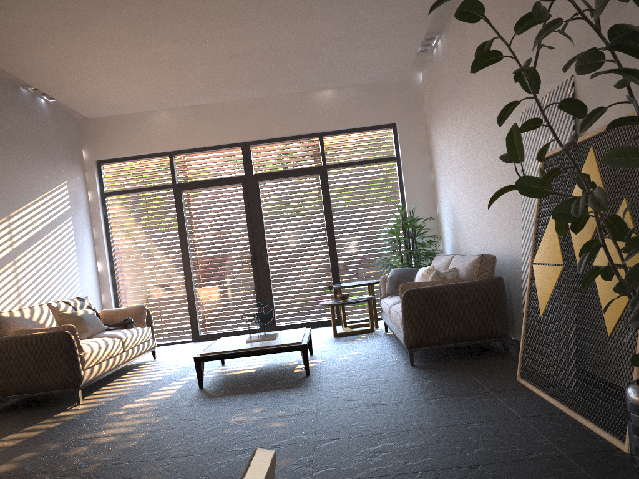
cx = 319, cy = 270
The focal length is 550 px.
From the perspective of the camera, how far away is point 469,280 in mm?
5036

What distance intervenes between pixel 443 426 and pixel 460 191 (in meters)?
4.06

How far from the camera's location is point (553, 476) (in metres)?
2.40

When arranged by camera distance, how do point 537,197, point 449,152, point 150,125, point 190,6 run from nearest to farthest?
1. point 537,197
2. point 190,6
3. point 449,152
4. point 150,125

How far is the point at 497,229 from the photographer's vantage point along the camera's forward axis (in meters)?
5.43

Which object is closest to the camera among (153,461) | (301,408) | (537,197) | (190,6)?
(537,197)

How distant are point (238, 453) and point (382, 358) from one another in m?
2.48

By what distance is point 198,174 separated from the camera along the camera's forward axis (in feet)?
27.6

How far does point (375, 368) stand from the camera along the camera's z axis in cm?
501

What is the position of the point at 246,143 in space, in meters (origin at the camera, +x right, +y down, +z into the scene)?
(-1.09, -1.91, 8.31)

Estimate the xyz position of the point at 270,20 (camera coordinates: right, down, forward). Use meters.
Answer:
(-0.48, -2.44, 5.42)

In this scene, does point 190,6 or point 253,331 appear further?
point 253,331

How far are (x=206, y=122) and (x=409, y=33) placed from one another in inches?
133

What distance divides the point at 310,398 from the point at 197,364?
1.35 m

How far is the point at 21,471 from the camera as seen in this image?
3317 millimetres

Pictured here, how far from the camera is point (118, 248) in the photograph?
8.46 m

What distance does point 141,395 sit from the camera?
200 inches

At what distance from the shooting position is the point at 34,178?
266 inches

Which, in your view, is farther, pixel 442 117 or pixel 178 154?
pixel 178 154

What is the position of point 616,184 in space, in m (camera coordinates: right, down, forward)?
(1.70, -0.49, 3.16)

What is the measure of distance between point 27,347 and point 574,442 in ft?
14.6

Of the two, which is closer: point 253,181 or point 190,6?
point 190,6

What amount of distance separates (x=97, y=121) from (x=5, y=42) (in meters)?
3.06
